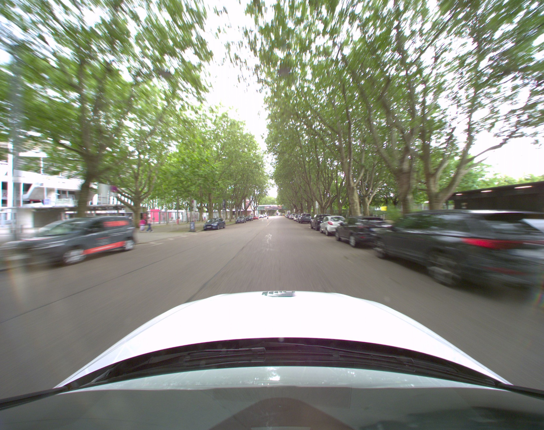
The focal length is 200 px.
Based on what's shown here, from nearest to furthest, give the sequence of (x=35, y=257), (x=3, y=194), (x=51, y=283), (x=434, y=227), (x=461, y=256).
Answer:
(x=461, y=256) → (x=434, y=227) → (x=51, y=283) → (x=35, y=257) → (x=3, y=194)

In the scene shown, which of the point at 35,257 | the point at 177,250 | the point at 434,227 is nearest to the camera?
the point at 434,227

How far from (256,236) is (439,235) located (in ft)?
37.9

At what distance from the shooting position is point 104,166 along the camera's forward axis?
11.9m

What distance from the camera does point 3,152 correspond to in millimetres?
14791

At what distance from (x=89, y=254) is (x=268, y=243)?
766 centimetres

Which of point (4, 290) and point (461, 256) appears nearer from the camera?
point (461, 256)

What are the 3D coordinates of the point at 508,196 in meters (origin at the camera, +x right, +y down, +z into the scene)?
(22.64, -1.64, 19.80)

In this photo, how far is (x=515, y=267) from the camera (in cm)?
355

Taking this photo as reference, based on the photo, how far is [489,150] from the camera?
55.5ft

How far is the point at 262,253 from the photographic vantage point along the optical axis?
26.9 feet

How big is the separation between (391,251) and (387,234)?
0.59m

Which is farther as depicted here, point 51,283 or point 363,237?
point 363,237

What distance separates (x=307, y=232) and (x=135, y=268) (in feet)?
46.0

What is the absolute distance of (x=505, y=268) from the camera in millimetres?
3547

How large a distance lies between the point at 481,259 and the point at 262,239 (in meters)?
10.4

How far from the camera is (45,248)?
6.76 meters

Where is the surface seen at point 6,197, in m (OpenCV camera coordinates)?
(-83.40, -4.89, 63.02)

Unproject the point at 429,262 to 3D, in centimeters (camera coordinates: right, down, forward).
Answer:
(366, 114, 484)

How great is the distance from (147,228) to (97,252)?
15064 mm

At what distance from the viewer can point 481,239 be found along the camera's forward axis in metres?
3.76

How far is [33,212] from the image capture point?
3246 centimetres
